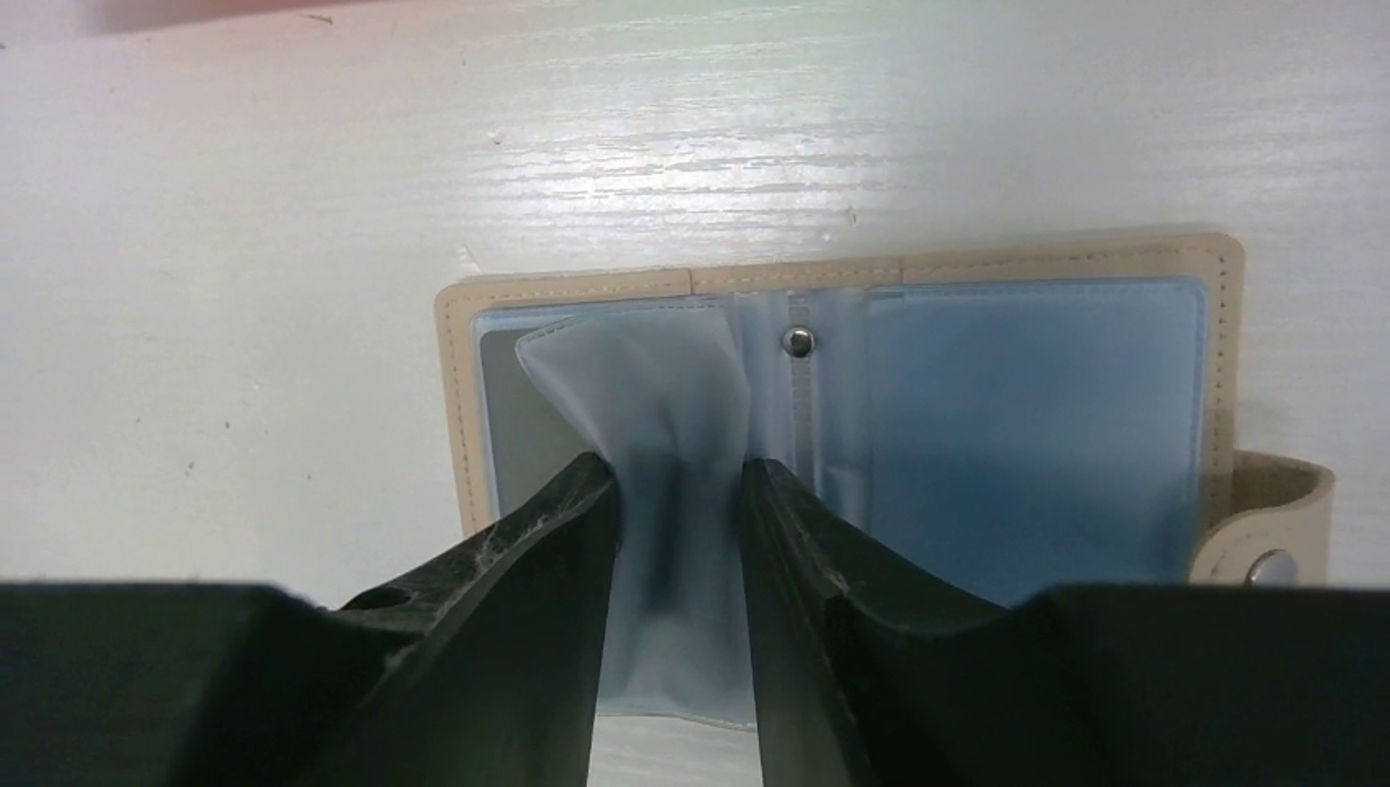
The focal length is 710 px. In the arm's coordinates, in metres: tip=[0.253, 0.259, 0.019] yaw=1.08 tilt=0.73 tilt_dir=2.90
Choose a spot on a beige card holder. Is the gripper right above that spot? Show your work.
Beige card holder: pixel (1266, 492)
Where the gripper would land: (681, 472)
Gap right in the picture ≈ 0.114 m
Gap up in the picture ≈ 0.003 m
Picture right, in the arm's axes = (cos(yaw), sin(yaw)) = (cos(1.08), sin(1.08)) = (0.471, 0.882)
Picture up, in the arm's axes = (-sin(yaw), cos(yaw)) = (-0.882, 0.471)
Move = gap right × picture right + gap up × picture up = 0.114 × (0.471, 0.882) + 0.003 × (-0.882, 0.471) = (0.051, 0.102) m
New position = tip + move = (0.253, 0.259) + (0.051, 0.102) = (0.304, 0.361) m
Length of the move = √(0.051² + 0.102²) = 0.114 m
Lined up (within 0.02 m)? 0.114 ≥ 0.02, so no
